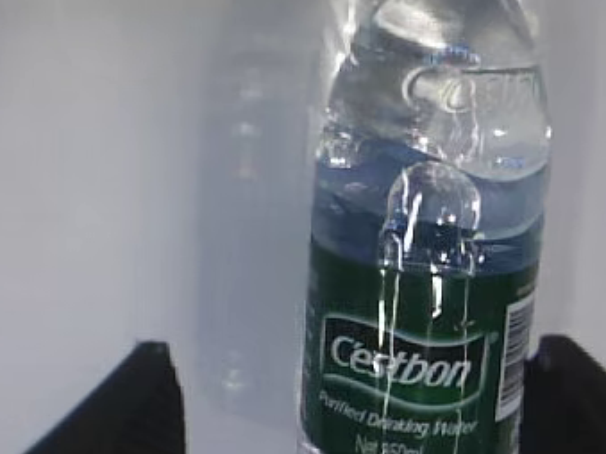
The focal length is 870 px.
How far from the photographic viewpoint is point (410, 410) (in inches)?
8.36

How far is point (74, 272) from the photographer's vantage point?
280 millimetres

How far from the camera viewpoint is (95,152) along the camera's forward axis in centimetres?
26.8

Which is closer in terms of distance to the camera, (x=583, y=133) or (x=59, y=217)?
(x=583, y=133)

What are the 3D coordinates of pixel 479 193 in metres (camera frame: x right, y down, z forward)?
(0.041, -0.008, 0.201)

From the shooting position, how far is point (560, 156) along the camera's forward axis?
24.8 cm

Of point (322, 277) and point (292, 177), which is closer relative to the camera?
point (322, 277)

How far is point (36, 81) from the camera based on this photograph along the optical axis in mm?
264

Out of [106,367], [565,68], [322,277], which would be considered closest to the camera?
[322,277]

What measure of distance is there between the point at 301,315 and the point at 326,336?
54mm

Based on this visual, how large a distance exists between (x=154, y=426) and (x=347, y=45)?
0.536 ft

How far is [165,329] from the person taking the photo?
28.2 centimetres

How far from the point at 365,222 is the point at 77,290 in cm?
11.5

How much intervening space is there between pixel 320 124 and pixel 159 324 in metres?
0.08

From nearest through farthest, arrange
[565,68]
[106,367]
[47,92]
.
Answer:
[565,68]
[47,92]
[106,367]

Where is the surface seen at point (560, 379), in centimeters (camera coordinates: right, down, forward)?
(3.0, 1.8, 10.1)

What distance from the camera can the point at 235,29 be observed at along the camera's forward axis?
0.25 meters

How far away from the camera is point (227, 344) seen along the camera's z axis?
280 millimetres

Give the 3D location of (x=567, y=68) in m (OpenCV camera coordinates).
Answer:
(0.074, -0.044, 0.241)

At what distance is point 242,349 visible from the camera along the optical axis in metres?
0.28

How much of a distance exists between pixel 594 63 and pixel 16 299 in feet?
0.62

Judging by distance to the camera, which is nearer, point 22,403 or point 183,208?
point 183,208

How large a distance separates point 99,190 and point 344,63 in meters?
0.10
